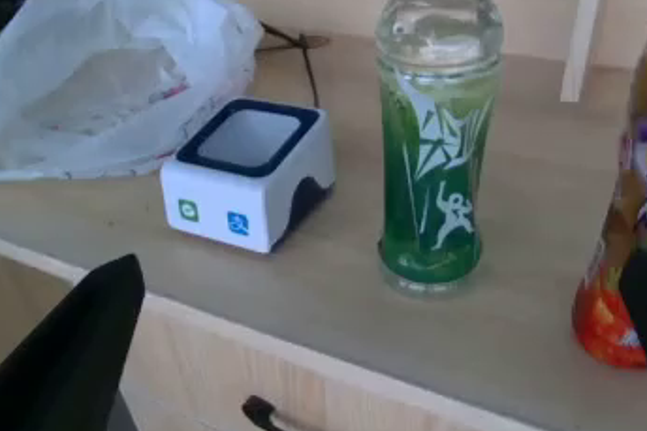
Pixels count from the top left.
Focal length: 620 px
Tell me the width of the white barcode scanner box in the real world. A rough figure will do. 13 centimeters.
